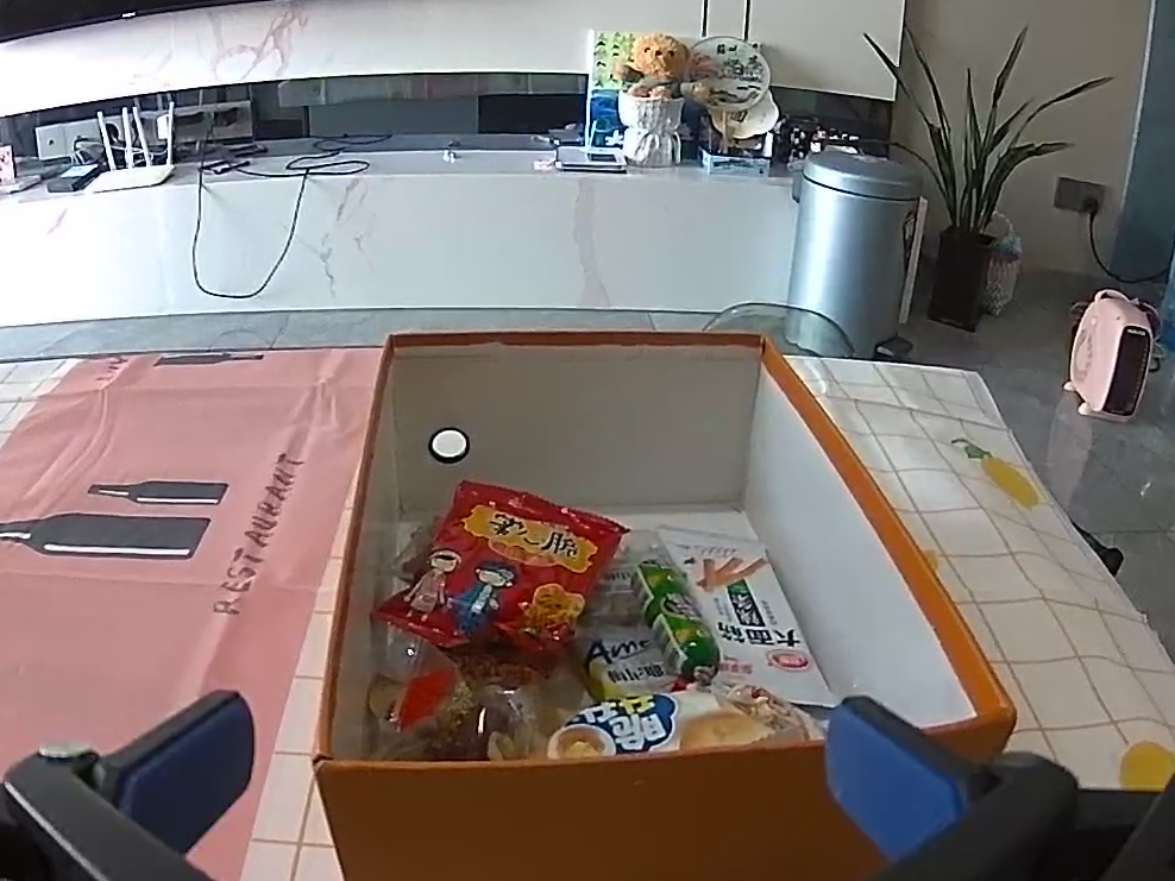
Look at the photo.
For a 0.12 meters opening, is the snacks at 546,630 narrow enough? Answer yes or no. Yes
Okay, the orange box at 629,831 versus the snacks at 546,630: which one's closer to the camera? The orange box.
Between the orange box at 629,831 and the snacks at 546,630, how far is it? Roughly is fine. It's about 14 centimeters.
